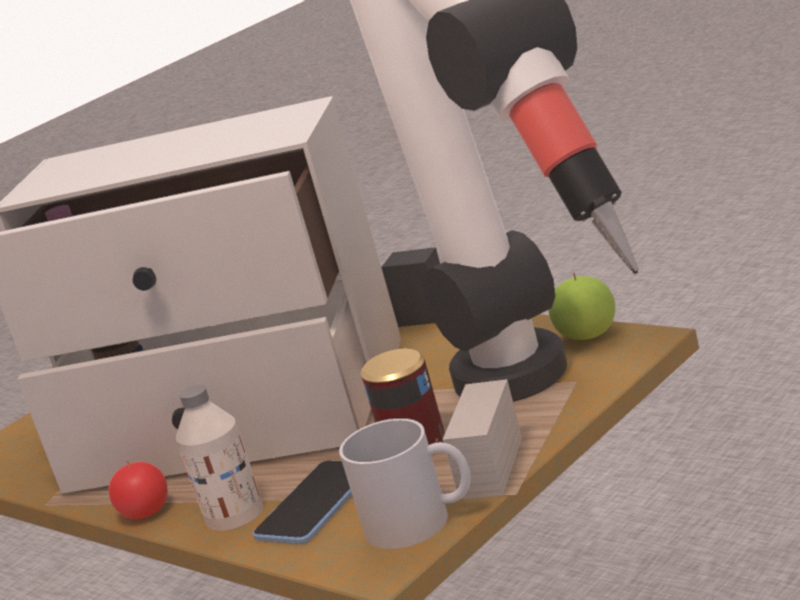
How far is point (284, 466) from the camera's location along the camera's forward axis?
5.943 feet

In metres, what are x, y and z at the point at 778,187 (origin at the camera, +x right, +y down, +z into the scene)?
(0.951, -0.283, 3.875)

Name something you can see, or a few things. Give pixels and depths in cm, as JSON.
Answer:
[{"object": "box", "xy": [409, 284], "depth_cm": 207.3}, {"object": "mug", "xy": [399, 482], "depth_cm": 155.0}]

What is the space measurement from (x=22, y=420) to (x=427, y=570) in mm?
833

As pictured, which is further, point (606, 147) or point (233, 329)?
point (606, 147)

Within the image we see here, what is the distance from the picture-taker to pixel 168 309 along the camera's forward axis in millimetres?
1790

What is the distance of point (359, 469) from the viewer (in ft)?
5.089

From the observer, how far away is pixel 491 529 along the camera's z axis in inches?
63.11

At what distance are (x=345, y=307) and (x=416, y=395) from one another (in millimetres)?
189

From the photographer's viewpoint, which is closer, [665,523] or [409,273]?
[409,273]

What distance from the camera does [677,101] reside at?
4.742 meters

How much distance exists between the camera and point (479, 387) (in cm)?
169.9

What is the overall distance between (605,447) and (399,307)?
0.927m

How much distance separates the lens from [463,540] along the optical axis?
61.82 inches

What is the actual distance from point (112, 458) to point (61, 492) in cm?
8.6

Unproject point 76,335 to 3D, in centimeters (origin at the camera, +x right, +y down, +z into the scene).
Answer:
(-38.2, 4.2, 182.0)

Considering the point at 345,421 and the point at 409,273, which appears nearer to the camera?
the point at 345,421

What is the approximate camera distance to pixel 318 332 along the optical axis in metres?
1.748
